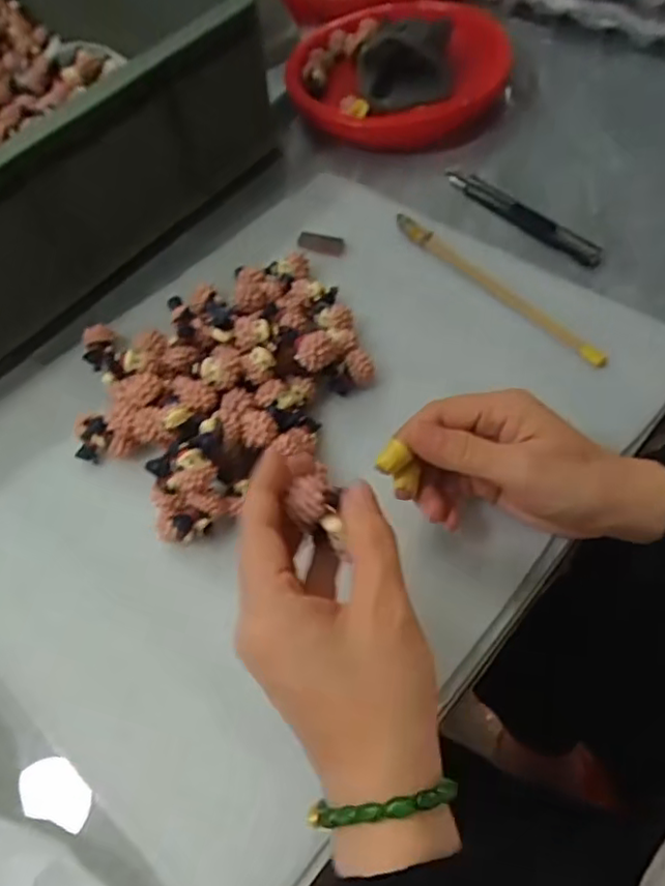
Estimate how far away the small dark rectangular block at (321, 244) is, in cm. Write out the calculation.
Edge pixels: (297, 239), (345, 248)
Real size: about 3.6 cm
Apparent size = sqrt((345 - 297)^2 + (248 - 239)^2) = 49 px
Focal length: about 670 px
Distance = focal length * real size / apparent size = 670 * 3.6 / 49 = 49.2 cm
